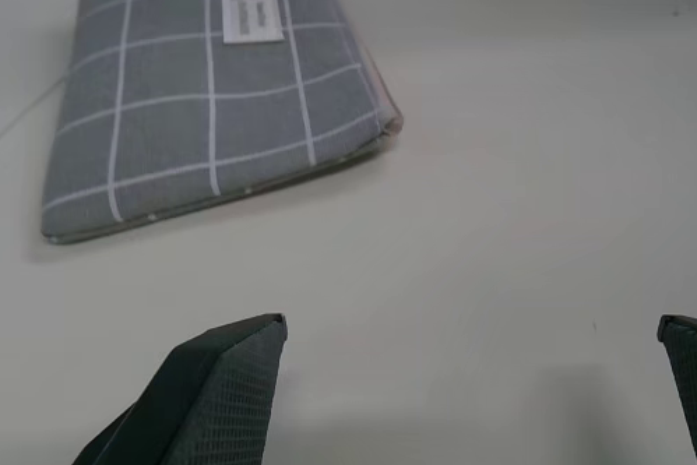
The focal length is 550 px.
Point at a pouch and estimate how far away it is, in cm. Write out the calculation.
Location: (214, 76)
Edges: (63, 97), (391, 97)
Size in the image = 391 - 63 = 328 px
True size ≈ 12.9 cm
Distance = focal length × true size / size in the image = 550 × 12.9 / 328 = 21.6 cm
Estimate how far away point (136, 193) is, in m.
0.178
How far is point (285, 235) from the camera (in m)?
0.173
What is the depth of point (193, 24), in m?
0.228
